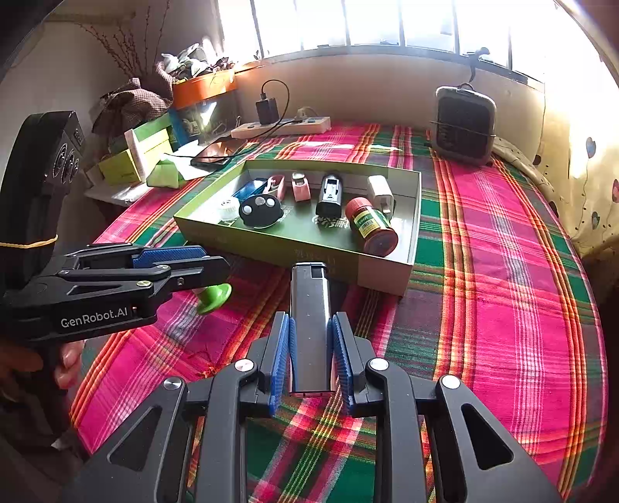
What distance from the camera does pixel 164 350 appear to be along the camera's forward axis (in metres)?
0.160

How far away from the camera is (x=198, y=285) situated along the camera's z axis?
0.137 m

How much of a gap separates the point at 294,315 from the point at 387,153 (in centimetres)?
35.7

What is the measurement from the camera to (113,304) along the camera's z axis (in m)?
0.071

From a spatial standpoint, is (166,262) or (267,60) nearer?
(166,262)

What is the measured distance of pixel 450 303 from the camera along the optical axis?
0.159 meters

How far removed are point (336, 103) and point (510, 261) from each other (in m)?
0.578

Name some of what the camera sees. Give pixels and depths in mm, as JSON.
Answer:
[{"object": "long silver lighter", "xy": [310, 325], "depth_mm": 116}, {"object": "green spool", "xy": [214, 297], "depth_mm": 163}]

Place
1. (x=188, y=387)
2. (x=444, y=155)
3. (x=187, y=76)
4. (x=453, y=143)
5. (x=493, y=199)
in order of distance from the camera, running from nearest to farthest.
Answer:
(x=188, y=387) < (x=493, y=199) < (x=453, y=143) < (x=444, y=155) < (x=187, y=76)

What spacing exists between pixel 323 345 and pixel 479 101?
422mm

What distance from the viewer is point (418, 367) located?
0.131m

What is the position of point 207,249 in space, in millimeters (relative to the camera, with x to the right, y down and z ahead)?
(-108, -11, 239)

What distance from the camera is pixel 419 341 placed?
0.473 ft

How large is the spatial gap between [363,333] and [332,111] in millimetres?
616

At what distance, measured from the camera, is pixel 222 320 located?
177 millimetres

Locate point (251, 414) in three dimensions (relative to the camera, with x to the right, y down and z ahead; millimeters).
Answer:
(-19, 52, 66)

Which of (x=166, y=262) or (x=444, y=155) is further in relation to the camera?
(x=444, y=155)

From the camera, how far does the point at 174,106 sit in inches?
20.59
